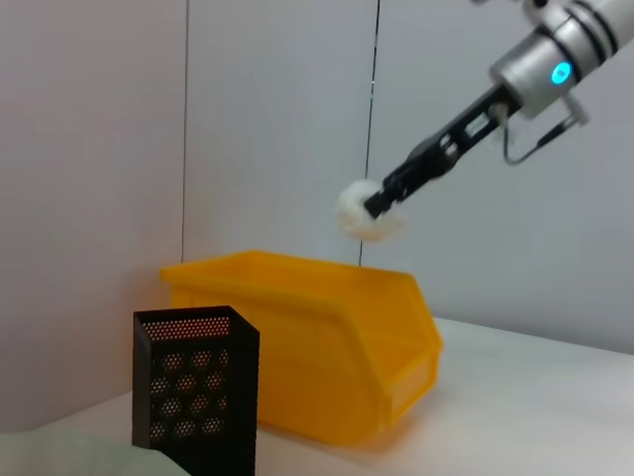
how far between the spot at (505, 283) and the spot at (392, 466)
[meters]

0.460 m

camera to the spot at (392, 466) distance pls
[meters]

0.474 m

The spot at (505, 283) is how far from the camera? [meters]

0.873 m

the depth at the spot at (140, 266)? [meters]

0.574 m

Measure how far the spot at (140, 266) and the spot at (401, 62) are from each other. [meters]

0.528 m

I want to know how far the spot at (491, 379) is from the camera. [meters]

0.668 m

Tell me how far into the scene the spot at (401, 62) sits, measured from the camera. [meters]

0.921 m

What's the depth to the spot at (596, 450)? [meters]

0.520 m

